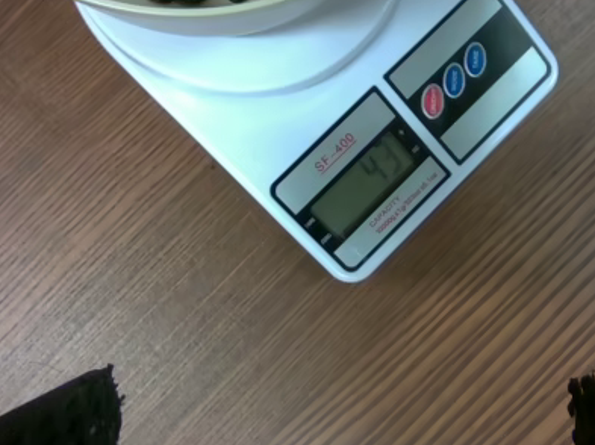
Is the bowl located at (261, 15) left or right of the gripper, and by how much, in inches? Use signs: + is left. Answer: 1.1
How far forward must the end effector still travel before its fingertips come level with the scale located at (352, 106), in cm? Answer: 15.0
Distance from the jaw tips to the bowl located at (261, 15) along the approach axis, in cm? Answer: 8.8
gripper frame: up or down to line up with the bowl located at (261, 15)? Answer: up
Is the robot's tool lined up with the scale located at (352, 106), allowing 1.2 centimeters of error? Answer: No
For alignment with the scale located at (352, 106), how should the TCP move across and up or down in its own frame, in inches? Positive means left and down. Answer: (0.1, -0.9)
